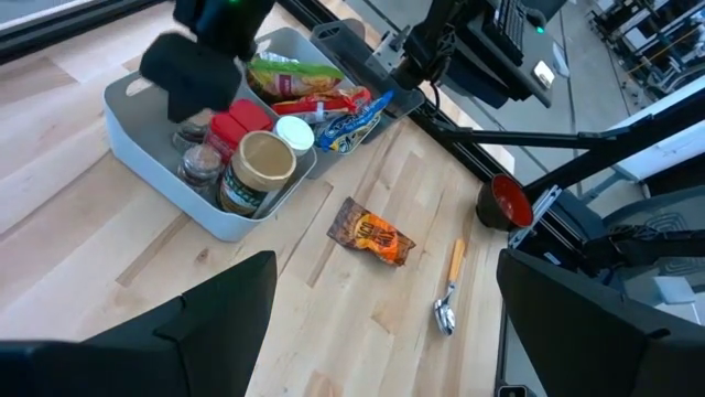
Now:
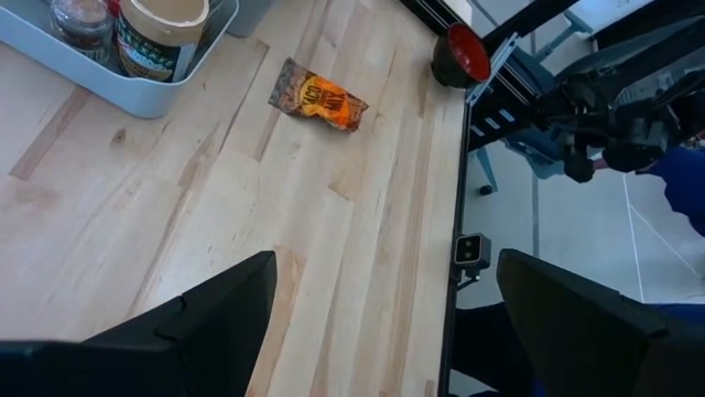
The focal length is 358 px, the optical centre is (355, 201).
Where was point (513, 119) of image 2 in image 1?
[559, 262]
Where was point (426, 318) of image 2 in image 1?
out of view
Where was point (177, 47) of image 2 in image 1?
[266, 192]
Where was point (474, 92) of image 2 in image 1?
[517, 235]
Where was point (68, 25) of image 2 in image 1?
[190, 171]
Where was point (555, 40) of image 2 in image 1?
[601, 185]
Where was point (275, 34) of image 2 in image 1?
[339, 177]
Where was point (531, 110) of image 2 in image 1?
[577, 256]
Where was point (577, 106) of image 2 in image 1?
[628, 258]
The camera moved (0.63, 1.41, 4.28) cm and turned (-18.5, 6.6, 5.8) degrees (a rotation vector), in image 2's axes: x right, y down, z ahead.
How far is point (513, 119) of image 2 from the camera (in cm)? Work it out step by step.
Same point in image 1: (559, 262)
Lens distortion: small
With the camera's turn undone = (559, 262) rotated by (18.5, -6.6, -5.8) degrees = (508, 127)
Shift in y = 127 - 119 = 8 px, too small to triangulate
Depth by eye ≈ 83.7 cm
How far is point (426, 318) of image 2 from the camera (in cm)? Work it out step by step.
Same point in image 1: out of view, so can't triangulate
Depth by eye ≈ 48.6 cm
